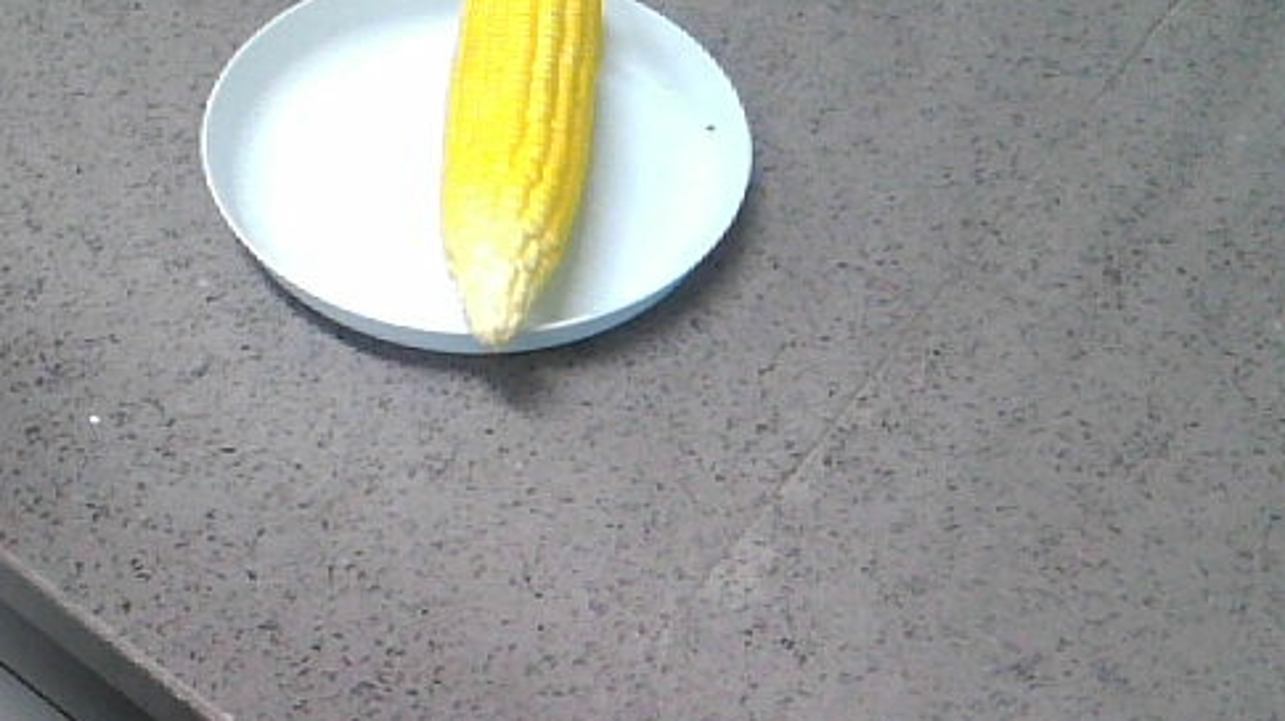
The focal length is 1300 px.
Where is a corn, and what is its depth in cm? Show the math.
Location: (531, 30)
Opposite edges: (446, 139), (586, 154)
Apparent span = √((586 − 446)² + (154 − 139)²) = 141 px
Real span ≈ 4.4 cm
Depth = focal length × real span / apparent span = 1300 × 4.4 / 141 = 40.6 cm
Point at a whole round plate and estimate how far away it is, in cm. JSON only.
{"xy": [324, 112], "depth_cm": 46.6}
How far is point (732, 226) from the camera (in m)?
0.448
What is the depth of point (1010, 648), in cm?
36.1
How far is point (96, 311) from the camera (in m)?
0.418
